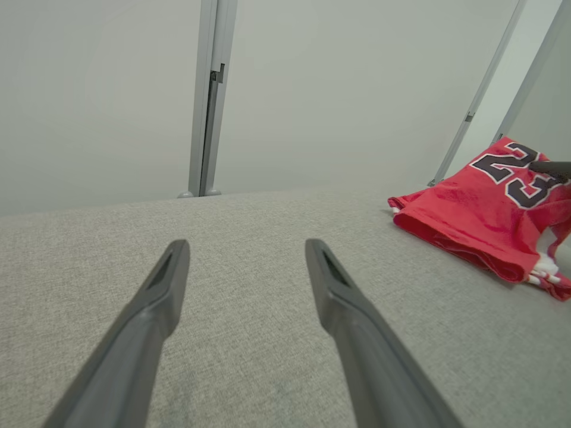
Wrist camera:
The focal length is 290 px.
**What distance separates the spot at pixel (362, 351) from the camera (millimeters)? A rough figure will do.**
66 mm

**does the spot at pixel (238, 245) sit further than 200 mm away from the lens
Answer yes or no.**
yes

**Please report the distance between the lens and the spot at pixel (402, 116). Give it in millimeters. A rough figure will do.**
952 mm

**camera to the spot at pixel (202, 316) distance pls
Give it in millimeters. A rough figure will do.**
171 mm

**distance from camera to the spot at pixel (429, 80) (millimeters)? A rough figure will do.**
946 mm

